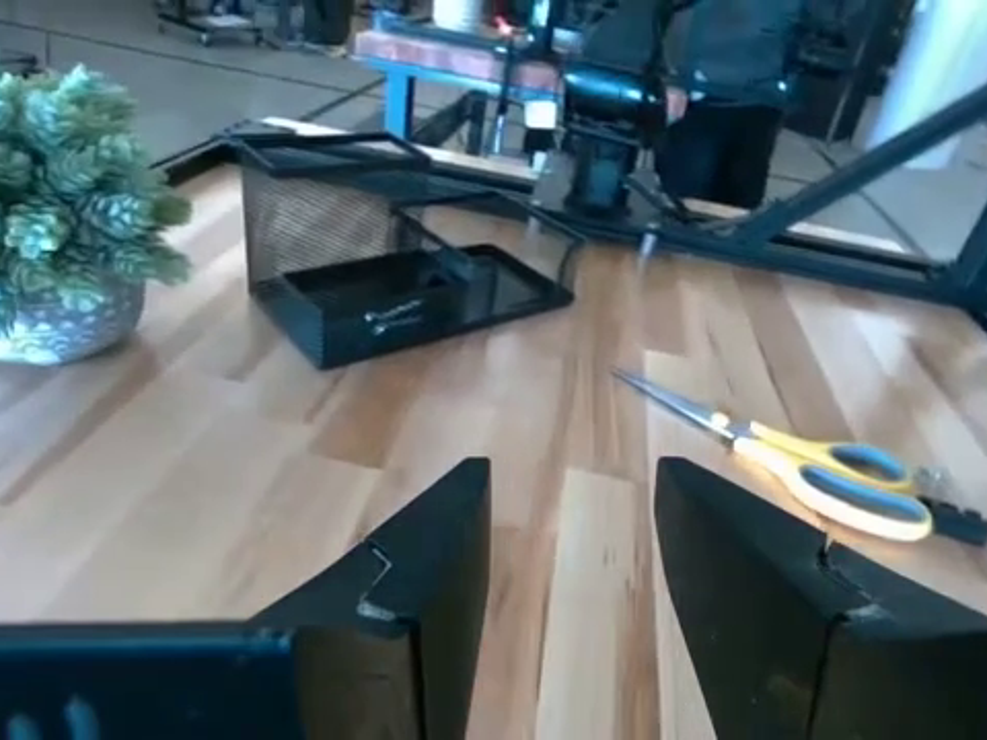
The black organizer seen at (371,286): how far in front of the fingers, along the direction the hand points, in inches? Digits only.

12.9

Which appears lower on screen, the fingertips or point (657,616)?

Point (657,616).

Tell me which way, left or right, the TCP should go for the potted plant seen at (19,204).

left

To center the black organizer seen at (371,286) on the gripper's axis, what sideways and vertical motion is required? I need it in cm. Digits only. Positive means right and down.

(-11.1, 3.7)

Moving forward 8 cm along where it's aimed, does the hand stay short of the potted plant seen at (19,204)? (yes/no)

Yes.

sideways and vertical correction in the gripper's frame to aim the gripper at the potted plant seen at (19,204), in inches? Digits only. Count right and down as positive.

(-8.8, -1.1)

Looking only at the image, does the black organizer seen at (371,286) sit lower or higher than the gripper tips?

Higher.

